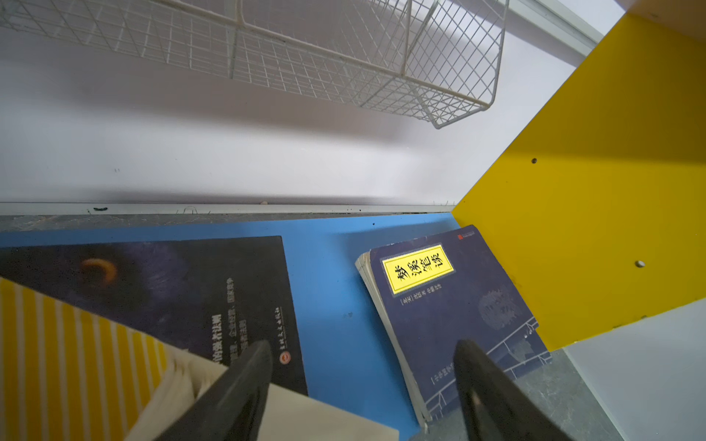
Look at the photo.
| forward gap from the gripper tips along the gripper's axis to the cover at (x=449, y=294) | 13.2 cm |
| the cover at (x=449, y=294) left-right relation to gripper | right |
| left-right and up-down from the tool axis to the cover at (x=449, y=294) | right 9.7 cm, down 9.4 cm |
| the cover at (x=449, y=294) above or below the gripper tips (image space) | above |
